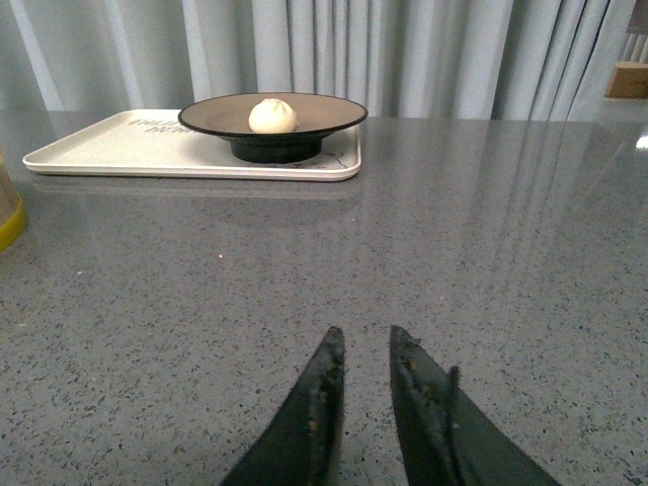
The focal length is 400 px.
i need the depth for the spot at pixel (467, 119) roughly 675 millimetres
Compare the spot at pixel (123, 370) with the spot at pixel (185, 119): which one is closer to the camera? the spot at pixel (123, 370)
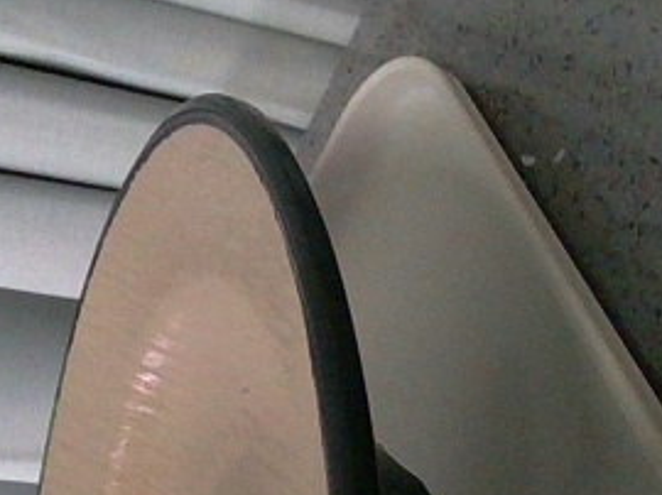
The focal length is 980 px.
i need the depth for the spot at pixel (557, 20) roughly 224 millimetres
Compare the spot at pixel (530, 192) with the spot at pixel (626, 270): which one is closer to the camera? the spot at pixel (626, 270)
